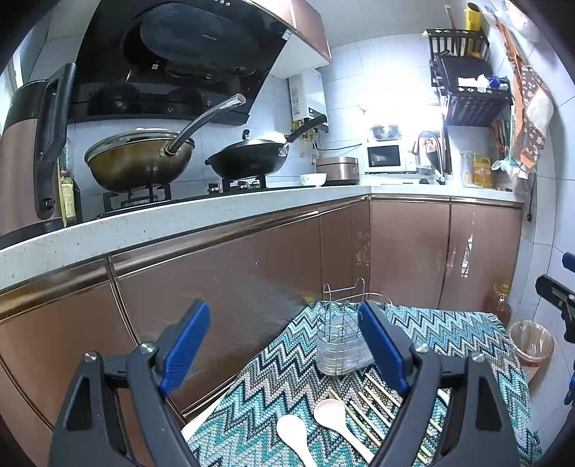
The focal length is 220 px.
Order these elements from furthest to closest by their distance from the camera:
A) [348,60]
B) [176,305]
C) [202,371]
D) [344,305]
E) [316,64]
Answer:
[348,60]
[316,64]
[344,305]
[202,371]
[176,305]

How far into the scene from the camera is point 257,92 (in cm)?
91.8

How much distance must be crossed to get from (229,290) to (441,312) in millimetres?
561

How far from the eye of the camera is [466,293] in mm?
868

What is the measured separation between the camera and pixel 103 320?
0.686ft

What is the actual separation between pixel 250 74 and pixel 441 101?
136.4cm

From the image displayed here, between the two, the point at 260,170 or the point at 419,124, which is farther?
the point at 419,124

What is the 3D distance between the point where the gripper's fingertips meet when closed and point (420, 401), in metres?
0.096

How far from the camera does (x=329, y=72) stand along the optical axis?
1507 millimetres

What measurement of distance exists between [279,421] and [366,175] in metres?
1.699

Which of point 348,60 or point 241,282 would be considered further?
point 348,60

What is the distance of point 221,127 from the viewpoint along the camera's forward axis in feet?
3.207

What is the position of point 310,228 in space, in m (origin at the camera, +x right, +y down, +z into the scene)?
(0.072, -0.038, 0.616)

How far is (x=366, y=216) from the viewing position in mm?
1078

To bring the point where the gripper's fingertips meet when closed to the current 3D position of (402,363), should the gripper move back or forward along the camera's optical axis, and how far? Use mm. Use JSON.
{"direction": "back", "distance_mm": 63}

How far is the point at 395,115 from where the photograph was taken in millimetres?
1333

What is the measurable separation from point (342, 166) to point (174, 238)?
137.5 centimetres

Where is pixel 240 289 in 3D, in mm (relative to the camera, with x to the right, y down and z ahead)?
(-86, 93, 419)

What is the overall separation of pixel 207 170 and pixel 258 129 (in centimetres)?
46.3

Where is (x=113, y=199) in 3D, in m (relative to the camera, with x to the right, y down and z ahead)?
(-0.446, -0.110, 0.440)

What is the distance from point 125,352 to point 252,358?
30.0 centimetres

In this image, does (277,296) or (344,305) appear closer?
(277,296)

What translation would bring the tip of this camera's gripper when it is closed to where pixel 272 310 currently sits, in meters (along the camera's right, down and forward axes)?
(-0.027, 0.130, 0.379)

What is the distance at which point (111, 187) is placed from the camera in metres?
0.418

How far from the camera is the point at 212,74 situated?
0.686 metres

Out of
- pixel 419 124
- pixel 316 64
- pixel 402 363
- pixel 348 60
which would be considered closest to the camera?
pixel 402 363

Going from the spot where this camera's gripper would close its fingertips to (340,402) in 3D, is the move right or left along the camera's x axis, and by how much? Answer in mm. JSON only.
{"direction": "right", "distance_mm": 90}
